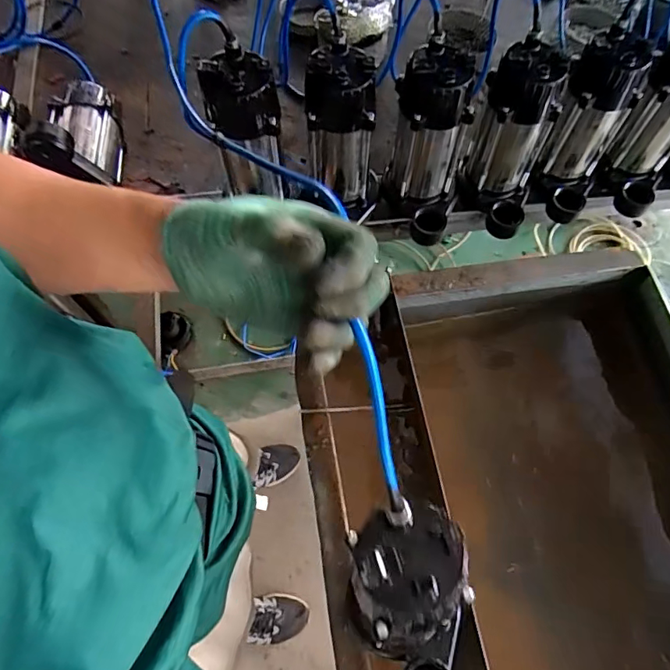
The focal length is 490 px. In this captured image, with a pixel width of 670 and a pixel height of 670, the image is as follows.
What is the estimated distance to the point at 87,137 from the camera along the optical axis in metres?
0.778

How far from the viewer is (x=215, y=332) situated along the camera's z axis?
5.108 feet

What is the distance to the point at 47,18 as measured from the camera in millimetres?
971

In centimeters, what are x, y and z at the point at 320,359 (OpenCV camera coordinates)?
(-0.8, 1.6, 30.9)

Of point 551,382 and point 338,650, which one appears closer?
point 338,650

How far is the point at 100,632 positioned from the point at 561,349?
768 mm

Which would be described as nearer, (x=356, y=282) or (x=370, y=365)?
(x=356, y=282)

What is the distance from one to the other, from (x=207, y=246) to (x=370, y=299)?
10.2 centimetres

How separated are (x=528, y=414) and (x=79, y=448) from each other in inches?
27.43

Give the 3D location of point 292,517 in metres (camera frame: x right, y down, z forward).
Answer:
(-0.110, 0.499, 1.321)

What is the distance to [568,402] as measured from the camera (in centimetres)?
79.5

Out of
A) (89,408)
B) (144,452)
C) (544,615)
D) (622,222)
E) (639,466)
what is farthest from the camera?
(622,222)

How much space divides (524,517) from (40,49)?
115.3 cm

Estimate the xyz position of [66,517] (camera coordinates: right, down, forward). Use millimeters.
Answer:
(-145, 101, 277)

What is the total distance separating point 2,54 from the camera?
93.0 cm

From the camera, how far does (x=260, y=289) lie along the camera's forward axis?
12.68 inches

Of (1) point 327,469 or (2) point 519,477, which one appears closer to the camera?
(1) point 327,469

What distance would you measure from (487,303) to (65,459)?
65.3 centimetres

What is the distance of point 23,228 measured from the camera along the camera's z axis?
0.360 metres

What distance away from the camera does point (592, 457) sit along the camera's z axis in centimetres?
77.1

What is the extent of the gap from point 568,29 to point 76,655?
50.13 inches

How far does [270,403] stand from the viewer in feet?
4.833

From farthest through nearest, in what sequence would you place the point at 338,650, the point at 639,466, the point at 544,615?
the point at 639,466
the point at 544,615
the point at 338,650
